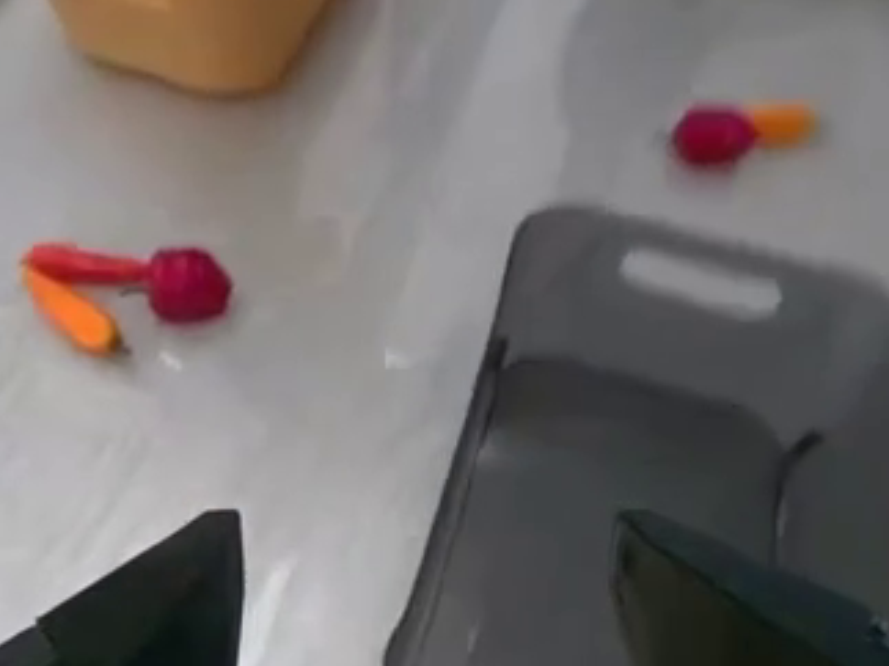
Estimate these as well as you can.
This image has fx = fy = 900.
Q1. Is the red berry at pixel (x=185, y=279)'s pixel x-coordinate greater than half the image width?
A1. no

Q2. Turning the picture 90 degrees anticlockwise into portrait, which half would hold the red berry, the bottom or top?
A2. bottom

